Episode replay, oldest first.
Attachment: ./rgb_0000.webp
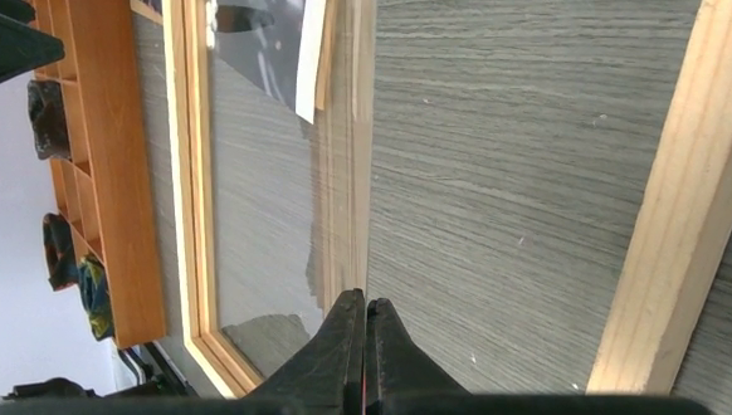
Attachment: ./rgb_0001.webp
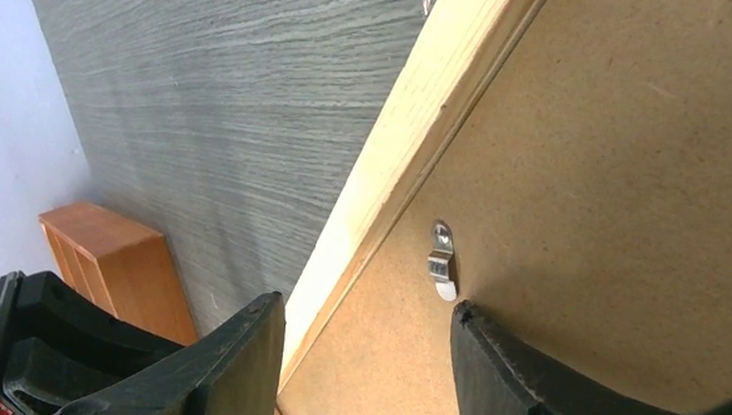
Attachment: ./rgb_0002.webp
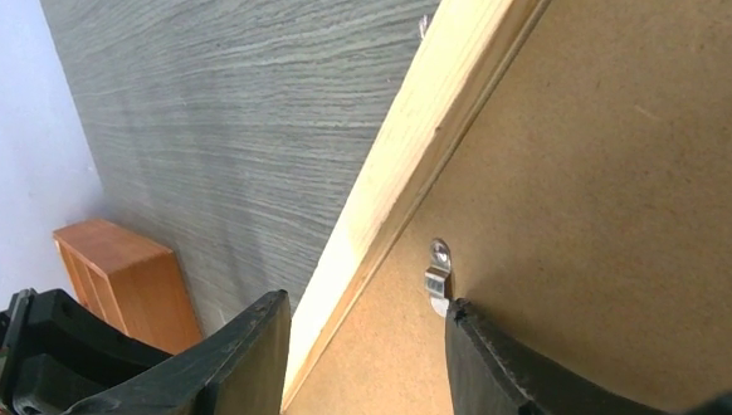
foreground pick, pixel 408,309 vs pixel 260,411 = pixel 260,411
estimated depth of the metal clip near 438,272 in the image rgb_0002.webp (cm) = 15
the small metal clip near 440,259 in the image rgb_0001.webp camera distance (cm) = 15
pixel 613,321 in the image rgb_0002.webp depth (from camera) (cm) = 11
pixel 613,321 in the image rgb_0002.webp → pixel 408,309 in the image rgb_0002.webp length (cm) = 7
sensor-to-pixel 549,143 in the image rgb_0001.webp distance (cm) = 11
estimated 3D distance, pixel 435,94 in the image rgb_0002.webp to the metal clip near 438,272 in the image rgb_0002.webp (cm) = 5
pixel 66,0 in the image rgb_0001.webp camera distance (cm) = 40
